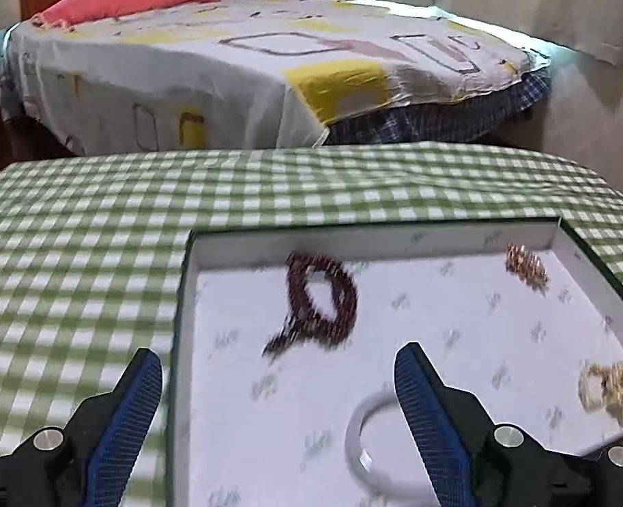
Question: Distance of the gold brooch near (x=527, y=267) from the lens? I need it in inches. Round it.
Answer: 12 inches

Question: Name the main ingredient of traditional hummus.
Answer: Chickpeas

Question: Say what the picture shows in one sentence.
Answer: An open gripper is over a shallow white-lined box holding a dark red beaded item, a white ring and some gold-coloured pieces, on a green checked cloth with a bed behind.

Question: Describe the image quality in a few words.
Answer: Slightly blurry, with soft indoor light

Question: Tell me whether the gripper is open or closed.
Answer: The gripper is open, with a wide gap between its two fingers.

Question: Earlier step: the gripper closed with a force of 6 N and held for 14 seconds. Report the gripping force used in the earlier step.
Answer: The gripping force was 6 N.

